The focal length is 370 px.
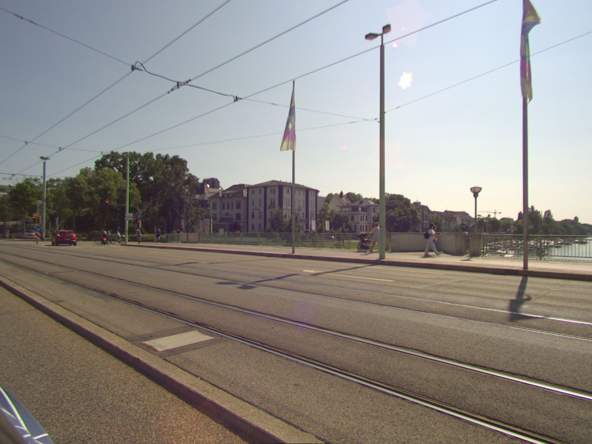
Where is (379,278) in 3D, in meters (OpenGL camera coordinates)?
(2.64, -1.74, -11.64)

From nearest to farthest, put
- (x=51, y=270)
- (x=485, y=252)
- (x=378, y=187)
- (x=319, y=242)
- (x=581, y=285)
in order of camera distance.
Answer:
(x=581, y=285) < (x=51, y=270) < (x=378, y=187) < (x=485, y=252) < (x=319, y=242)

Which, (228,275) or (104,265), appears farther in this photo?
(104,265)

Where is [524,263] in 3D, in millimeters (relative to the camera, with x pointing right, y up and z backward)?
(9514, -1664, -15193)

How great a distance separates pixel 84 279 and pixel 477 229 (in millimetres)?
17449

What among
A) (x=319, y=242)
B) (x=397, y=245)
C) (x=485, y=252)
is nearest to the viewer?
(x=485, y=252)

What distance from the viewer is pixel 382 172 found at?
57.2 ft

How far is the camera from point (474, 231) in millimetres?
18696

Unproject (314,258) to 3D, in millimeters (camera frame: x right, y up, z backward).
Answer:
(989, -1882, -19575)

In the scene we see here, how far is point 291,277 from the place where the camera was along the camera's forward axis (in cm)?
1065

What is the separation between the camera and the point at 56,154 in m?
18.5

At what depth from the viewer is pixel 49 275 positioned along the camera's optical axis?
11.7 m

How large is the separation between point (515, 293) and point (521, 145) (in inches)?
277

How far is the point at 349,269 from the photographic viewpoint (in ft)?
49.3

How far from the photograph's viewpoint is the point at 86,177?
70402 mm

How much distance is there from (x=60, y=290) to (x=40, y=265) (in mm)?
8718

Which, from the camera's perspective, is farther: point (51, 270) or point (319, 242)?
point (319, 242)

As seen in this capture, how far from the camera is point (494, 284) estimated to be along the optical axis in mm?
10389

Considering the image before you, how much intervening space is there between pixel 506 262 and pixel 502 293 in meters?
8.21

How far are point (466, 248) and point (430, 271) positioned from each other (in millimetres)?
6227

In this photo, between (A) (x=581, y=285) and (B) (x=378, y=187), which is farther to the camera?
(B) (x=378, y=187)

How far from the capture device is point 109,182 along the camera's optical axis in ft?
234

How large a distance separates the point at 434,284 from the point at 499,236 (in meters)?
9.88
